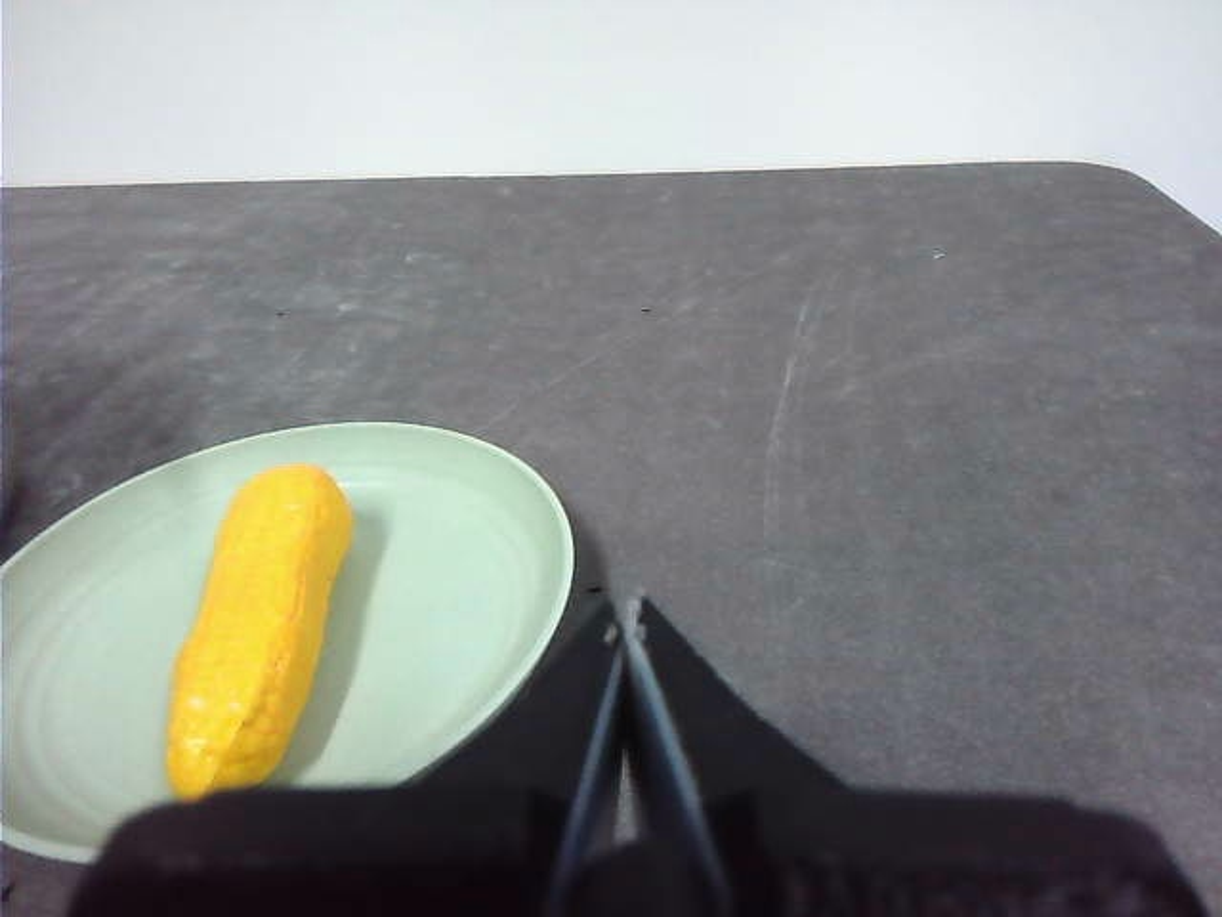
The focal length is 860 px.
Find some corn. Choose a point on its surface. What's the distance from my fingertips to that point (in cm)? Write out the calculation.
Where the fingertips would meet: pixel (625, 622), depth ~ 13.4 cm
Corn: pixel (258, 619), depth ~ 25.7 cm
Forward = object depth - fingertip depth = 25.7 - 13.4 = 12.3 cm
Right of the fingertips ~ -10.9 cm
Down from the fingertips ~ 2.3 cm
Distance = sqrt(forward**2 + right**2 + down**2) = sqrt(12.3**2 + (-10.9)**2 + 2.3**2) = 16.6 cm
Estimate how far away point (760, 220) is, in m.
0.64
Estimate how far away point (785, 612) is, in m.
0.30
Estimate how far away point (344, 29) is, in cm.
70.9
